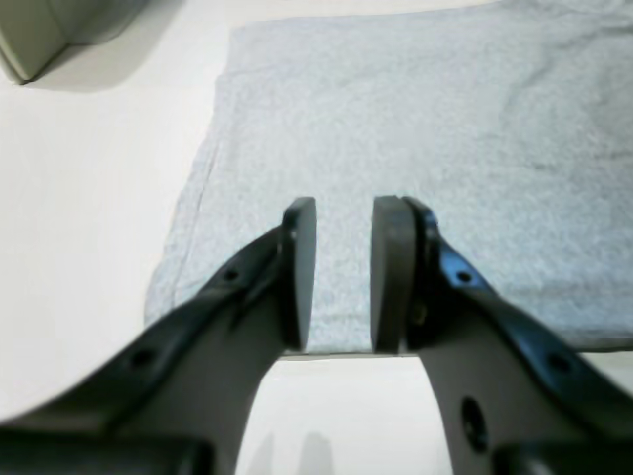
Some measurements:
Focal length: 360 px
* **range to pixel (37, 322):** 0.262m
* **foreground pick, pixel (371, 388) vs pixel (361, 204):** pixel (371, 388)
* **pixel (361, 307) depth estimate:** 0.233m
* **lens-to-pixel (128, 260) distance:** 0.282m
